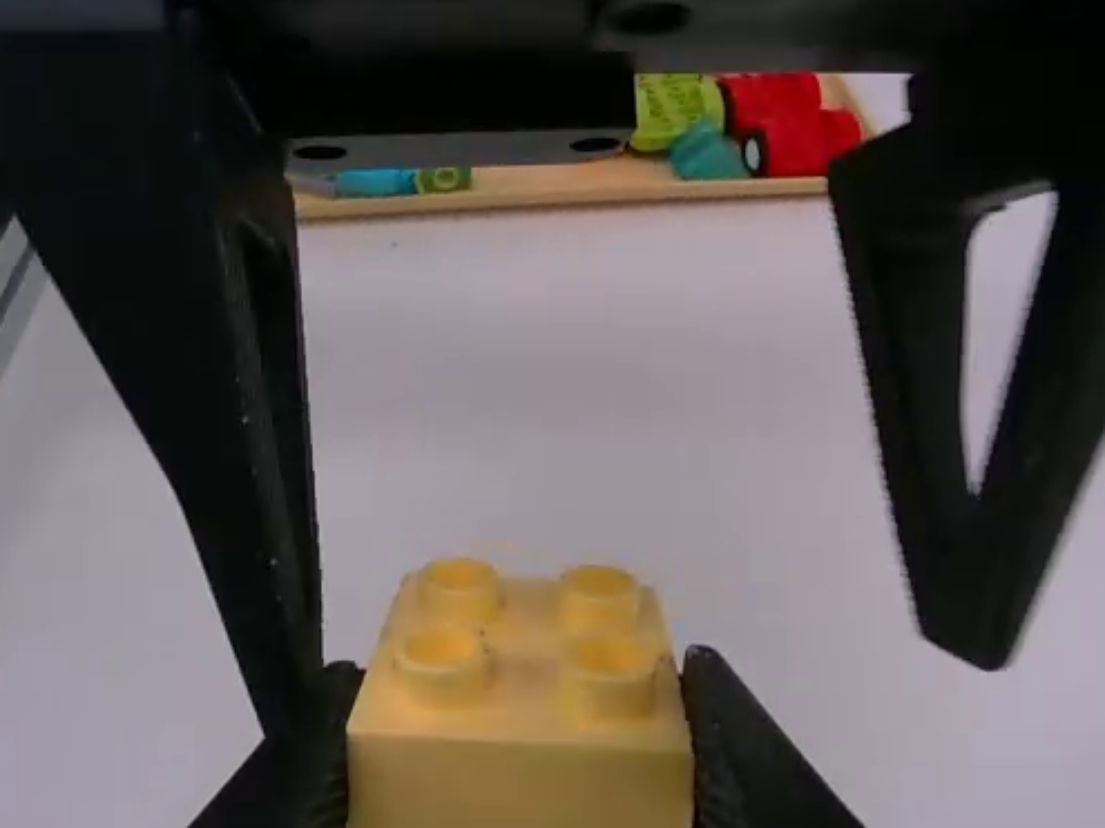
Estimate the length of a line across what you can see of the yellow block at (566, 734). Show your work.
True size ~ 2.9 cm
Opposite edges: (349, 734), (688, 734)
Size in pixels = 688 - 349 = 339 px
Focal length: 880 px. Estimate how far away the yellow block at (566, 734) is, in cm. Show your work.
Distance from the camera = focal length * true size / size in pixels = 880 * 2.9 / 339 = 7.5 cm
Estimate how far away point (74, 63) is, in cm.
7.0
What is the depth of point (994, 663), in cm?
10.9
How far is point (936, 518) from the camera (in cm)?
11.9
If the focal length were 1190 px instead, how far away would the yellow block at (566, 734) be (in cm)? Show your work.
Distance from the camera = focal length * true size / size in pixels = 1190 * 2.9 / 339 = 10.2 cm
